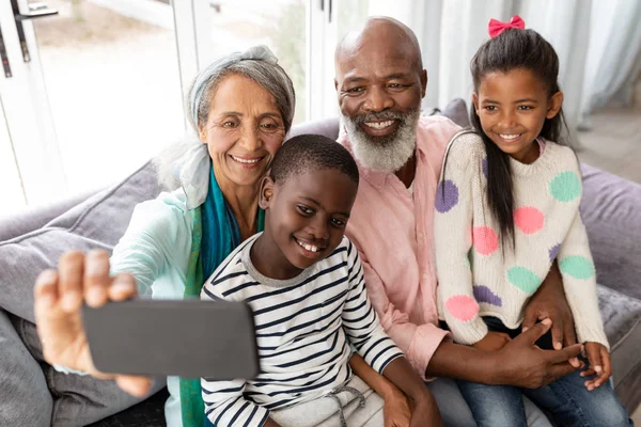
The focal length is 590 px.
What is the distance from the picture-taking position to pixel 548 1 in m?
3.27

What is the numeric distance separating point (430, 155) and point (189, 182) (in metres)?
0.67

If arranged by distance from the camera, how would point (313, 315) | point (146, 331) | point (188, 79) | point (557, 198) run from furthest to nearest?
point (188, 79) > point (557, 198) > point (313, 315) > point (146, 331)

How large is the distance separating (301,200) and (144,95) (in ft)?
5.87

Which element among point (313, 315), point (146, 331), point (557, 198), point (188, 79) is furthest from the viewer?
point (188, 79)

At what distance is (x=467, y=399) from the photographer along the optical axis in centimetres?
144

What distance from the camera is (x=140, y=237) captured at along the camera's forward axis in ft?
3.72

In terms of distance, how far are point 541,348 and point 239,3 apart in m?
1.96

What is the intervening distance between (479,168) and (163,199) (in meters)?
0.75

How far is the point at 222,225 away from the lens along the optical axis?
4.23ft

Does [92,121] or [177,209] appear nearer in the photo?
[177,209]

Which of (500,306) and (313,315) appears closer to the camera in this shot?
(313,315)

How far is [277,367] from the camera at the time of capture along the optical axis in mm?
1206

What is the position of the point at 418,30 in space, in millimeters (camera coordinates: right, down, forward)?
(451, -846, 2738)

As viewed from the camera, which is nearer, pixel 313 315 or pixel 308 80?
pixel 313 315

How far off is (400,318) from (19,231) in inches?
38.9

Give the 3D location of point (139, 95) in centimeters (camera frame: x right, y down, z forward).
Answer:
(-81, -53, 265)

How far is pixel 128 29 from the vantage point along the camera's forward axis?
247 cm

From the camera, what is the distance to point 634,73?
13.8 ft

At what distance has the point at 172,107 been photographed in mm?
2678

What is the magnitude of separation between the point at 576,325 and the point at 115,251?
43.7 inches

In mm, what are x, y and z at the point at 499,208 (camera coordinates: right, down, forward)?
(436, -12, 1443)

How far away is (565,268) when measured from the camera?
151 cm
